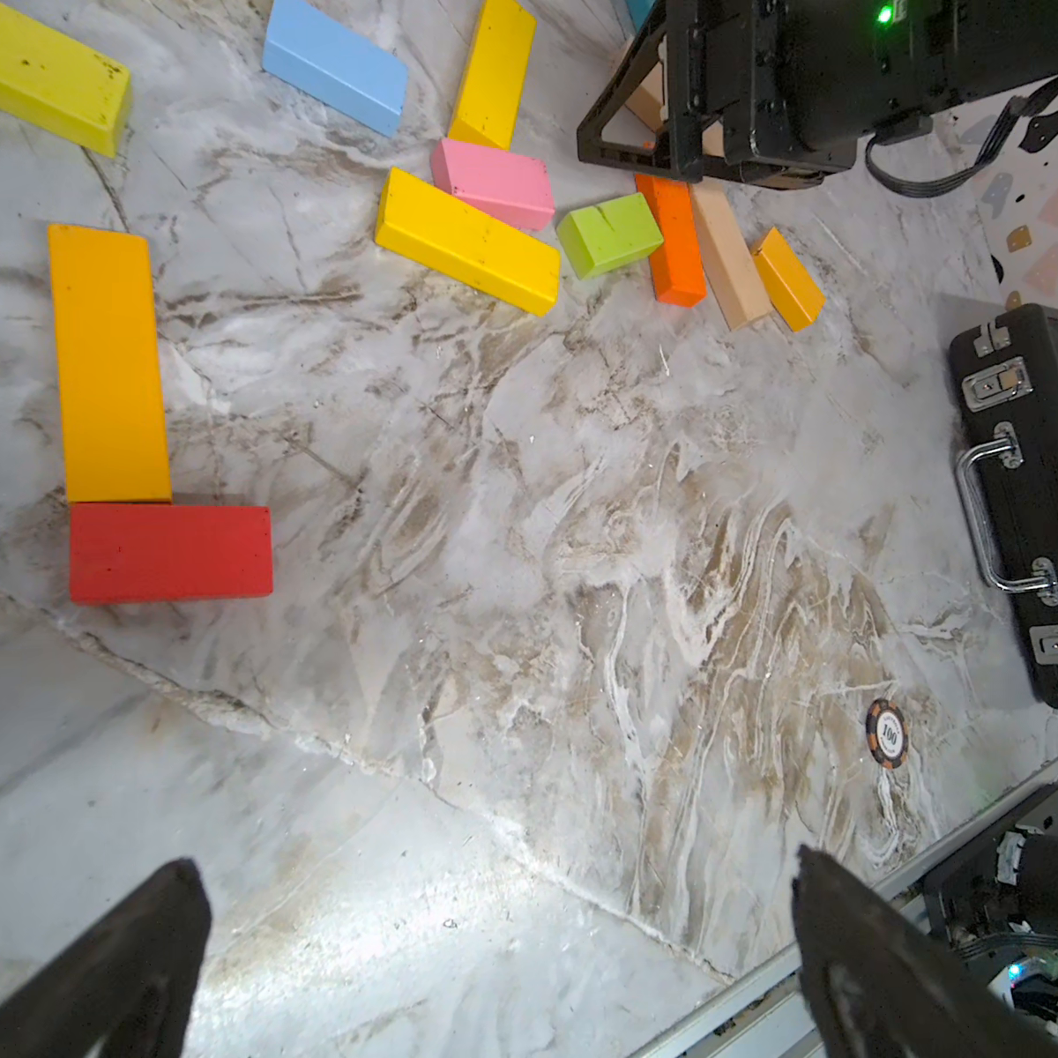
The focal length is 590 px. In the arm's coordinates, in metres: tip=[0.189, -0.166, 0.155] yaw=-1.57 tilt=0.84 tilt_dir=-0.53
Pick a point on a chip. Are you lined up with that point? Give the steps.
Chip: at (889, 733)
Where the gripper would land if it went straight down: (303, 785)
Gap right in the picture ~ 0.366 m
Gap up in the picture ~ 0.007 m
Picture right, in the arm's axes = (cos(yaw), sin(yaw)) = (cos(-1.57), sin(-1.57)) = (0.001, -1.000)
Picture up, in the arm's axes = (-sin(yaw), cos(yaw)) = (1.000, 0.001)
Move = gap right * picture right + gap up * picture up = 0.366 * (0.001, -1.000) + 0.007 * (1.000, 0.001) = (0.007, -0.366) m
Goal = tip + move = (0.189, -0.166) + (0.007, -0.366) = (0.196, -0.532) m
Length of the move = sqrt(0.007**2 + (-0.366)**2) = 0.366 m
Lined up (within 0.02 m)? 0.366 >= 0.02, so no
